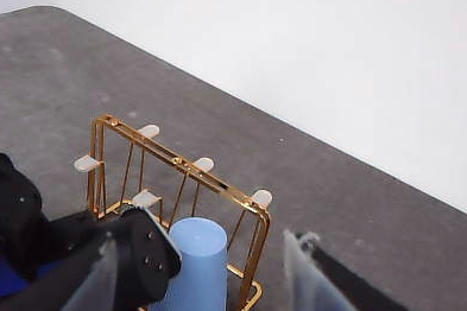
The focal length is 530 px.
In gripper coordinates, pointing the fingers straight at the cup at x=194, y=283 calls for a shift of 16mm to the left and 224mm down.
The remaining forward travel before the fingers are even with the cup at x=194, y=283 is 307mm.
